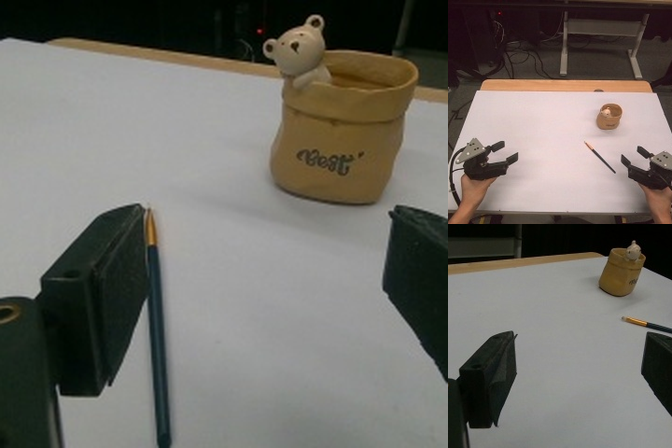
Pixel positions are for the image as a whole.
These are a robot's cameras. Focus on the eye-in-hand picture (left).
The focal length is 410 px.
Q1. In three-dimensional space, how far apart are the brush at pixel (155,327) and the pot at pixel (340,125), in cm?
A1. 14.7 centimeters

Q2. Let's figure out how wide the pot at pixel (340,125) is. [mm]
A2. 71 millimeters

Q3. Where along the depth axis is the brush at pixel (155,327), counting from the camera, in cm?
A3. 19.1 centimeters

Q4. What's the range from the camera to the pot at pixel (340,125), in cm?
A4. 22.8 centimeters

